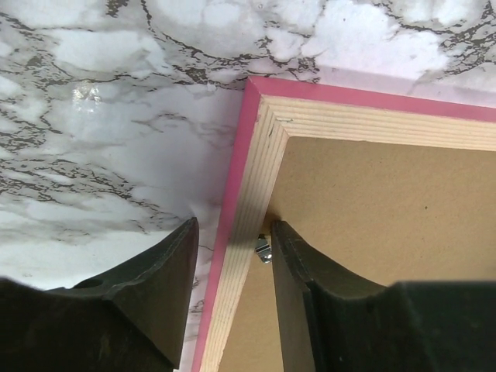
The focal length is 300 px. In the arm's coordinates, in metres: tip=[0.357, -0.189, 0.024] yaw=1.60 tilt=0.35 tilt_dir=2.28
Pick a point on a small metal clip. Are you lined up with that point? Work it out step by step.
Small metal clip: pixel (262, 249)
Spot straight below the gripper: (237, 227)
Gap right in the image: about 0.013 m
Gap up in the image: about -0.018 m
Image right, in the arm's axes = (cos(yaw), sin(yaw)) = (cos(1.60), sin(1.60)) = (-0.029, 1.000)
Image up, in the arm's axes = (-sin(yaw), cos(yaw)) = (-1.000, -0.029)
Move = gap right * image right + gap up * image up = 0.013 * (-0.029, 1.000) + (-0.018) * (-1.000, -0.029) = (0.018, 0.014) m
Target = tip + move = (0.357, -0.189) + (0.018, 0.014) = (0.375, -0.175) m
Length of the move = sqrt(0.018^2 + 0.014^2) = 0.023 m
Lined up (within 0.02 m)? 0.023 >= 0.02, so no
